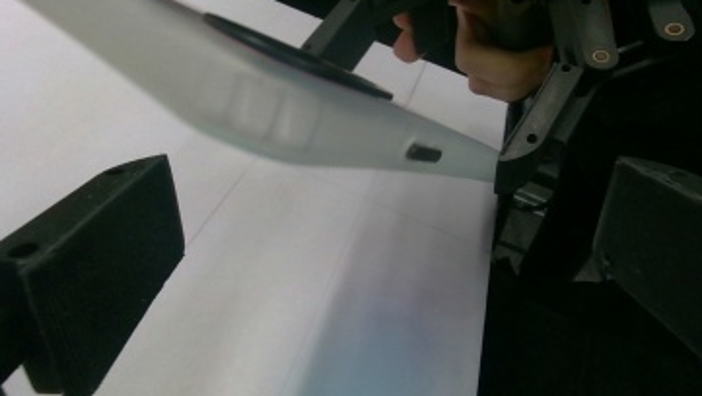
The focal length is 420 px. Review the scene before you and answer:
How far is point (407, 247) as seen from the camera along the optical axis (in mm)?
316

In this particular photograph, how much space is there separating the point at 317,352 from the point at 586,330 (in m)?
0.210

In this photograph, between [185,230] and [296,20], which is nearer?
[185,230]

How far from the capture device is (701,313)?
64mm

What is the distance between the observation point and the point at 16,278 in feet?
0.174

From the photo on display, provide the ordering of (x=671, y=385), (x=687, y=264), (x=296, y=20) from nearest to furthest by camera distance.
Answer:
(x=687, y=264), (x=671, y=385), (x=296, y=20)

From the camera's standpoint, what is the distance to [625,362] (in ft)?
0.975

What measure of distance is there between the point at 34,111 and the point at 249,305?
0.728 ft

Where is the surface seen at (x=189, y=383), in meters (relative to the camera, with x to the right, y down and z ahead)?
(-0.084, 0.097, 0.219)

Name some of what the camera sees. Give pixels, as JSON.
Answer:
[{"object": "case", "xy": [240, 90]}]

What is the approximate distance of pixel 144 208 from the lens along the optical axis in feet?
0.250

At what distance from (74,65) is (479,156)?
36.9cm

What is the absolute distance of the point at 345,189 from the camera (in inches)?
13.38

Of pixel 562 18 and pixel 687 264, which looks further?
pixel 562 18

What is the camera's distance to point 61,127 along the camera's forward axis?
1.021 ft

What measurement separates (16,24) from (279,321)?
0.355 meters

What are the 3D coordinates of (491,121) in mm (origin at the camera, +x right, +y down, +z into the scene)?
(153, -84, 459)

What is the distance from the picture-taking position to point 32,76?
1.105ft
